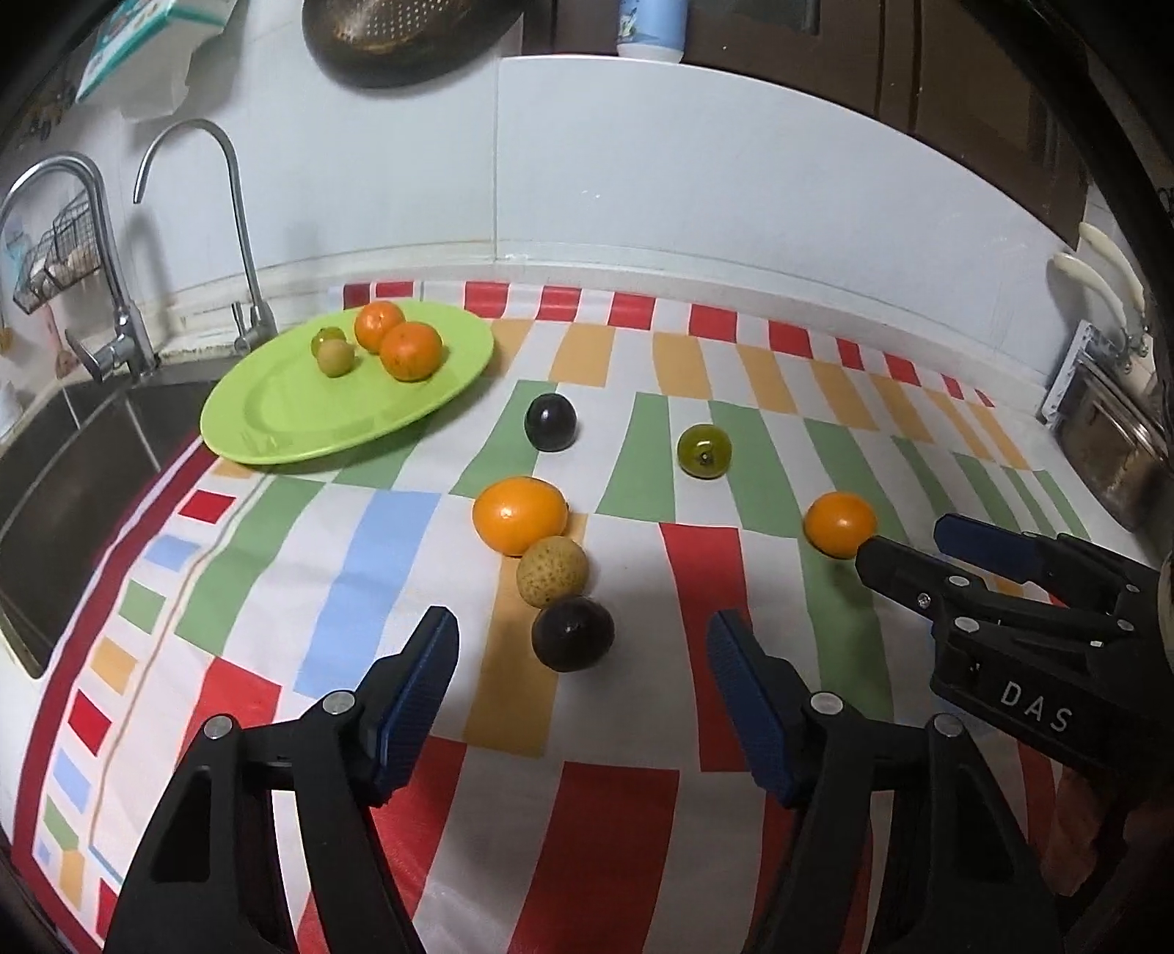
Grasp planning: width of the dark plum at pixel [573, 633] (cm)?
About 3 cm
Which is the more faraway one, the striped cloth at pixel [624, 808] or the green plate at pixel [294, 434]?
The green plate
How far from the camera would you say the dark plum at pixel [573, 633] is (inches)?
About 5 in
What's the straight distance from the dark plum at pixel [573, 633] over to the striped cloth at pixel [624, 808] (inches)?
About 2 in
